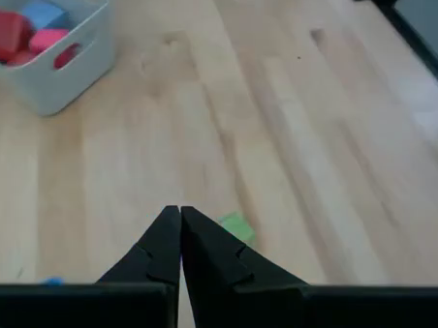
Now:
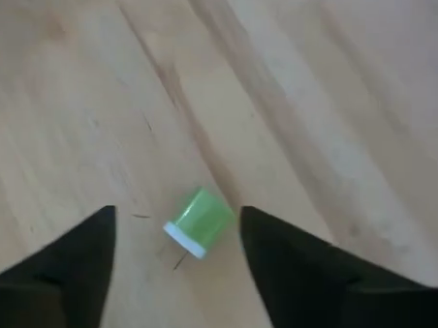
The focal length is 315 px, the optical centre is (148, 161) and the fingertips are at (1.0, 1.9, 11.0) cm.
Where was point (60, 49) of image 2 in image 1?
[155, 105]
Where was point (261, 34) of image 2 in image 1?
[300, 133]
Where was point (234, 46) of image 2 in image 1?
[279, 136]
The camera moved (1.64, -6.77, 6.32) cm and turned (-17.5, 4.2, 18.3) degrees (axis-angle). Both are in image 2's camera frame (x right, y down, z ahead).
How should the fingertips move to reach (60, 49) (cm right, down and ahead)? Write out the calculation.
Match in image 1: (155, 105)
Lens distortion: small
Corrected for the turn = (155, 105) rotated by (17.5, -4.2, -18.3) degrees = (95, 2)
Shift in y = 2 - 49 = -47 px
Pixels from centre = 2 - 161 = -159 px
Depth = (focal length * move down - pixels from centre * move ahead) / shift = (315 * (-6.77) - (-159) * 6.32) / (-47) = (-2132.55 - (-1004.88)) / (-47) = -1127.67 / (-47) = 24.0 cm
Right of the camera = (x - centre x) * depth / focal length = (60 - 148) * 24.0 / 315 = -6.7 cm
Down from the camera = (y - centre y) * depth / focal length = (49 - 161) * 24.0 / 315 = -8.5 cm
From the fingertips = (right, down, depth) - fingertips = (-6.7, -8.5, 24.0) - (1.0, 1.9, 11.0) = (-7.7, -10.4, 13.0) cm
Would closing now pinch that exact spot? no
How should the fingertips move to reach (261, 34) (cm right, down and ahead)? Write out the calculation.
Match in image 1: (300, 133)
Lens distortion: small
Corrected for the turn = (300, 133) rotated by (17.5, -4.2, -18.3) degrees = (253, -14)
Shift in y = -14 - 34 = -48 px
Pixels from centre = -14 - 161 = -175 px
Depth = (focal length * move down - pixels from centre * move ahead) / shift = (315 * (-6.77) - (-175) * 6.32) / (-48) = (-2132.55 - (-1106)) / (-48) = -1026.55 / (-48) = 21.4 cm
Right of the camera ~ 7.7 cm
Down from the camera ~ -8.8 cm
From the fingertips = (right, down, depth) - fingertips = (7.7, -8.8, 21.4) - (1.0, 1.9, 11.0) = (6.7, -10.7, 10.4) cm
Would closing now pinch that exact spot? no
